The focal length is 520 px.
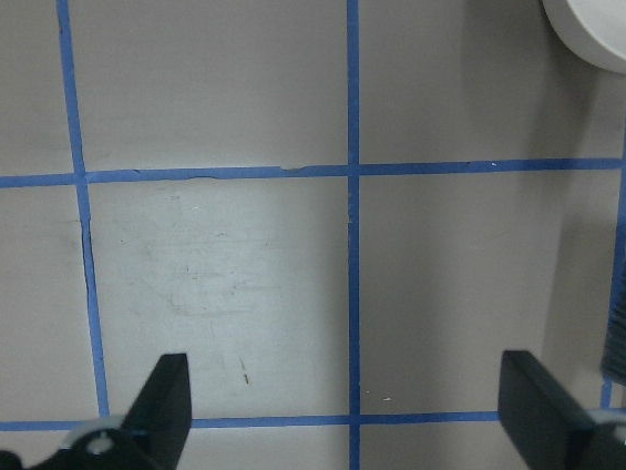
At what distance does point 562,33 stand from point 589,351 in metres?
0.286

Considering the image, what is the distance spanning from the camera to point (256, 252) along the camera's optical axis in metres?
0.466

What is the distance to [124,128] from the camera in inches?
17.54

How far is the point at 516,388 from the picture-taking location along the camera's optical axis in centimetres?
13.0

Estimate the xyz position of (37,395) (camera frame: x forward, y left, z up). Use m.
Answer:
(0.486, 0.261, -0.152)

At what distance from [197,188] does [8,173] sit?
0.545 ft

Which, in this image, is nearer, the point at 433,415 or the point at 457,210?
the point at 457,210

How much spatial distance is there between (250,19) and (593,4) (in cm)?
28.4

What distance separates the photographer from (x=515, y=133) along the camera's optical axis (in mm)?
451

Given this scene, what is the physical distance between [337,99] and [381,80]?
1.60 inches

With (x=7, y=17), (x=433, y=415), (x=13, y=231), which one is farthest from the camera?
(x=433, y=415)

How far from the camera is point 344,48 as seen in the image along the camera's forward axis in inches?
17.21

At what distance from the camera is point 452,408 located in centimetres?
49.4

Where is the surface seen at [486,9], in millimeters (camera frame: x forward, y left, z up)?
(434, -145, 188)

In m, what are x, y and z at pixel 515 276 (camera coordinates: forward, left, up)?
(0.473, -0.184, -0.038)

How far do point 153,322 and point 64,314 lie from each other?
0.081 meters

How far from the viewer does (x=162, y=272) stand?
1.535 ft

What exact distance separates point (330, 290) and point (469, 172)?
0.161 meters

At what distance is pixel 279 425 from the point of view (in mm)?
495

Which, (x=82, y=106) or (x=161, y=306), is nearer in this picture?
(x=82, y=106)

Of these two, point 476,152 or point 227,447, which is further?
point 227,447

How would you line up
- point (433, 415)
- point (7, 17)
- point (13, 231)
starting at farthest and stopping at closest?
point (433, 415), point (13, 231), point (7, 17)

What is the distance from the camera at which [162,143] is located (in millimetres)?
448
